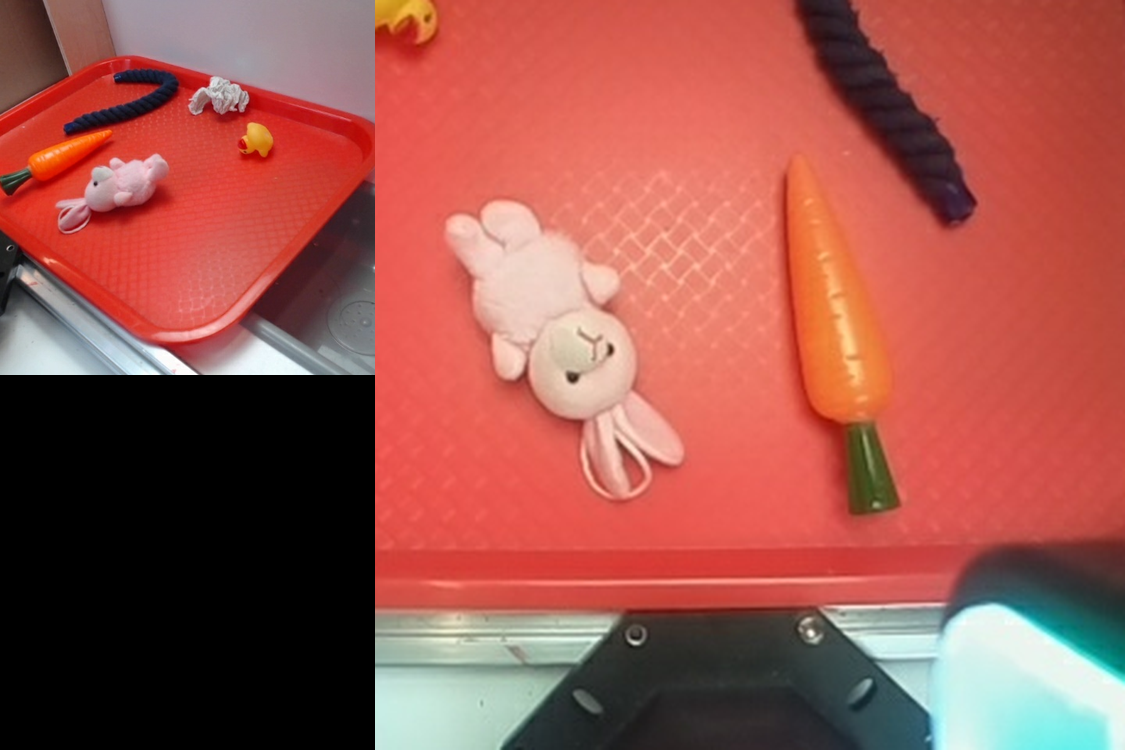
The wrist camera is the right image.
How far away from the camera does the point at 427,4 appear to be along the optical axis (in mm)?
279

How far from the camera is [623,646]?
265mm

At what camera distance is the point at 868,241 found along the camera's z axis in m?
0.30

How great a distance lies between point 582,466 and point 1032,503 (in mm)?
161

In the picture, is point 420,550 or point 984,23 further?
point 984,23

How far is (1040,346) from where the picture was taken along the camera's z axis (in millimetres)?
307

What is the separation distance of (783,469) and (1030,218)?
13.2cm

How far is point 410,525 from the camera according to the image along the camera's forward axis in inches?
10.63

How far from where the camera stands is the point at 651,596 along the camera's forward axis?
27.0cm

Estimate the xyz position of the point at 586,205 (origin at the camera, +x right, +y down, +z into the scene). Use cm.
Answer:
(-5.9, -6.2, 29.0)

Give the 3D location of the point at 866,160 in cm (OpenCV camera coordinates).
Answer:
(4.3, -8.0, 30.6)

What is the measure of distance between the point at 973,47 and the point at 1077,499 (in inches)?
6.84

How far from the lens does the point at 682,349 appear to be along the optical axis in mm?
289

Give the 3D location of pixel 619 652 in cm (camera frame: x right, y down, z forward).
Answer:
(-4.3, 9.2, 26.3)

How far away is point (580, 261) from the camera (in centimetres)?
26.7

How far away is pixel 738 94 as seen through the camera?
303 millimetres

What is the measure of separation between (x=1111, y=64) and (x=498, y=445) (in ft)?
0.91

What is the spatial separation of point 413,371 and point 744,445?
0.395 ft

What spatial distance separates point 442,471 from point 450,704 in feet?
0.27
